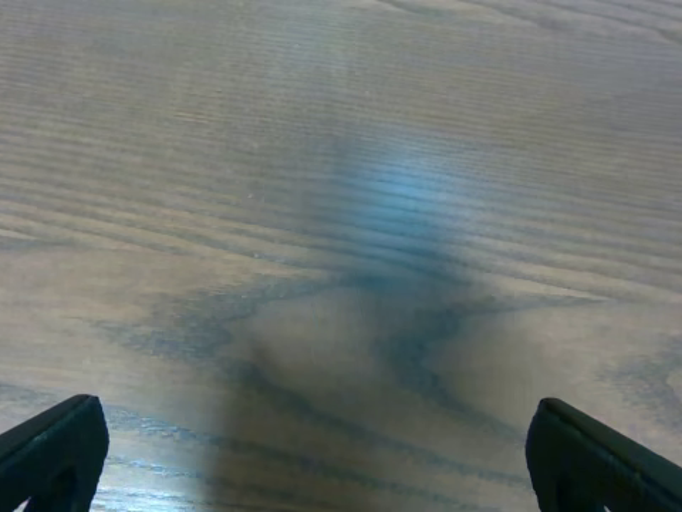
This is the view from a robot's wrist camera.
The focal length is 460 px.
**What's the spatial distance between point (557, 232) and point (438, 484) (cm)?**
13.4 cm

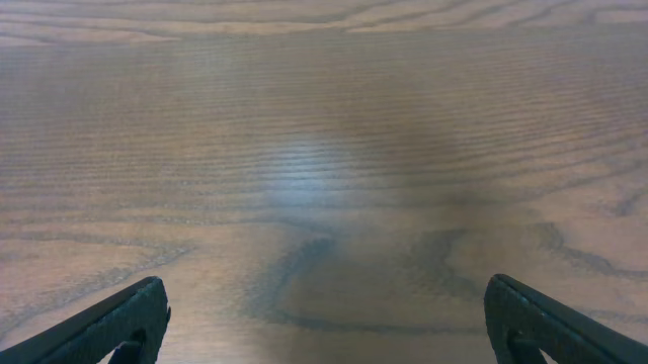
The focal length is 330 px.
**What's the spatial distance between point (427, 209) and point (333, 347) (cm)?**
9.6 cm

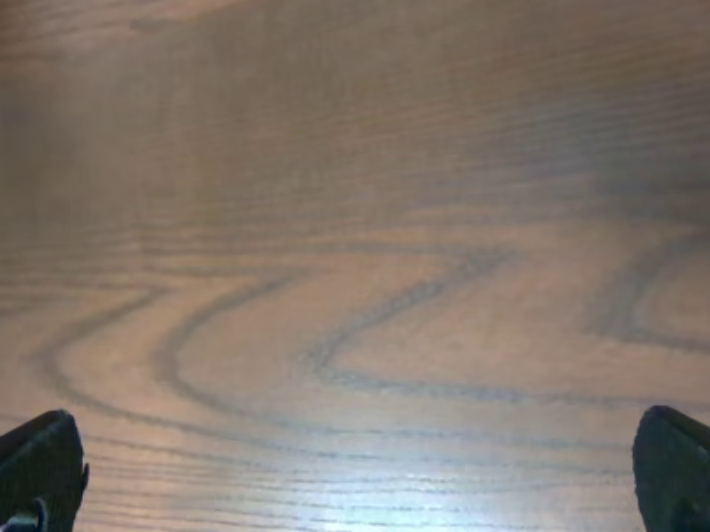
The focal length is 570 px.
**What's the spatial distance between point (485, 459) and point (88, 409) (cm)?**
23.3 cm

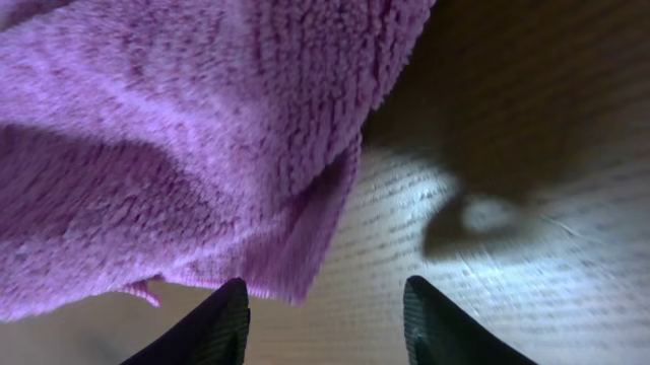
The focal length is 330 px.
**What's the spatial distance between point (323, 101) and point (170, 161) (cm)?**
6.0 cm

